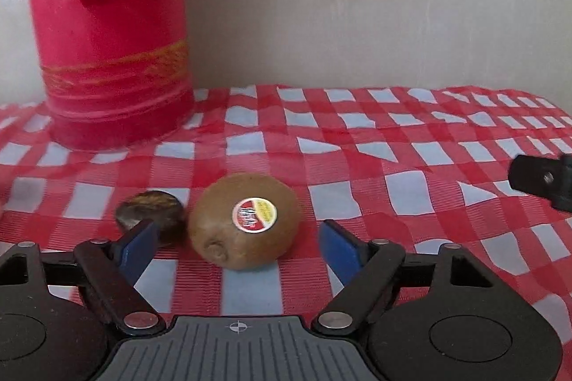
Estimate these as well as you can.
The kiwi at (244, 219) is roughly 2.1 inches across.
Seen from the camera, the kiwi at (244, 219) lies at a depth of 5.8 inches.
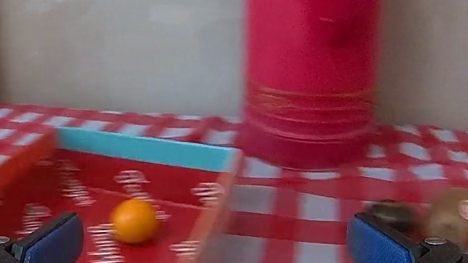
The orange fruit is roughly 1.3 inches across.
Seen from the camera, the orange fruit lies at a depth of 10.9 inches.
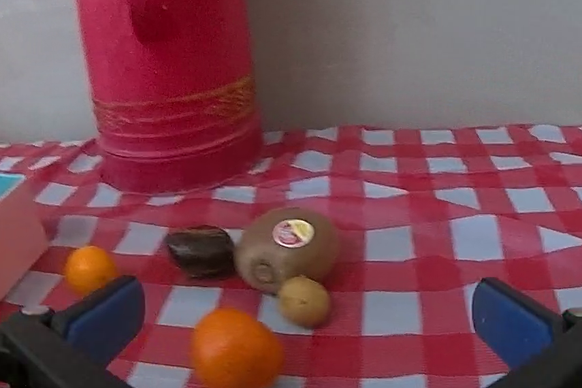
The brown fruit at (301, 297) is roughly 1.1 inches across.
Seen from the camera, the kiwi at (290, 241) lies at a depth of 10.2 inches.
